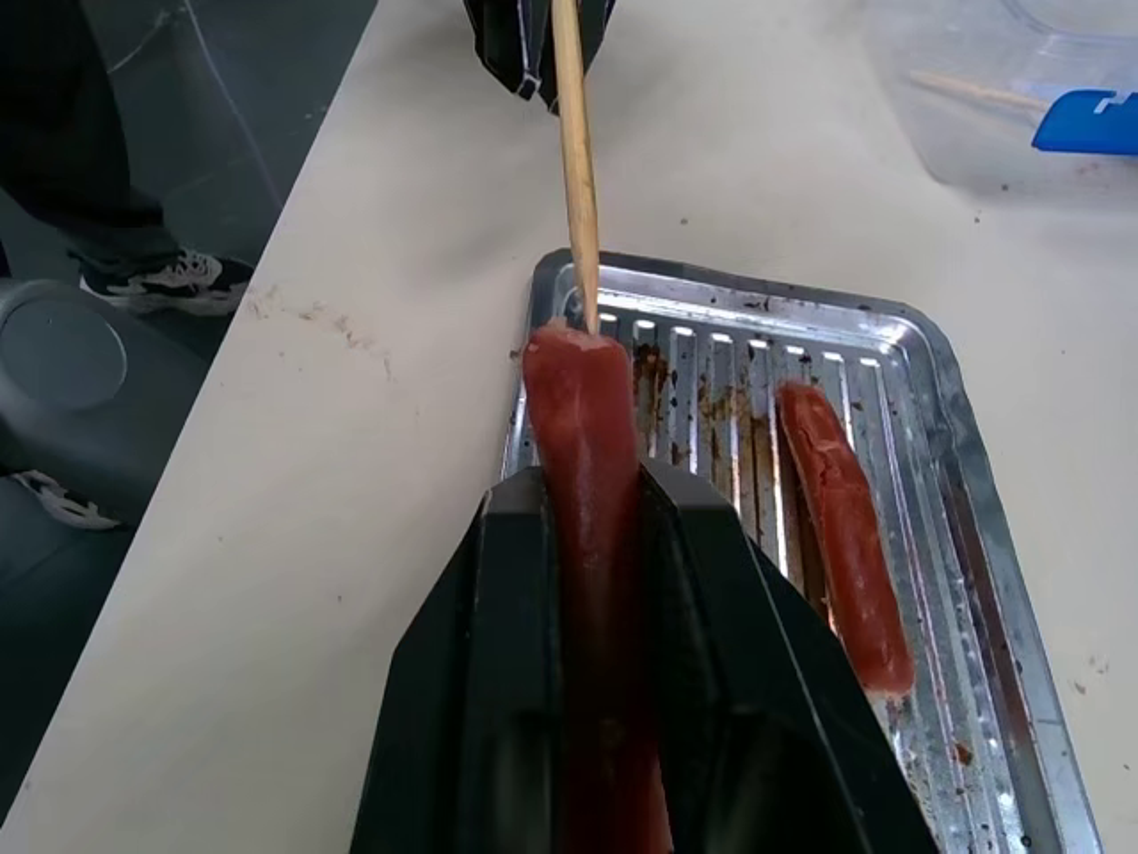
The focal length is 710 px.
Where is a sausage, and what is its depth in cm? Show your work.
Position in the image: (840, 502)
Endpoints: (806, 385), (889, 692)
Size in pixels = sqrt((889 - 806)^2 + (692 - 385)^2) = 318 px
Physical size: about 8.5 cm
Depth = focal length * physical size / size in pixels = 710 * 8.5 / 318 = 19.0 cm
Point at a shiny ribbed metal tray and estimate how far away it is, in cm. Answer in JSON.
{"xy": [713, 338], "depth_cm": 22.6}
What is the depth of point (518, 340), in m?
0.221
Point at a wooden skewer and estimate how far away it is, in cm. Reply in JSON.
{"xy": [575, 143], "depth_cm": 13.1}
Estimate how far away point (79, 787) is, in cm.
14.3
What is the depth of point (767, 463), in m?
0.205
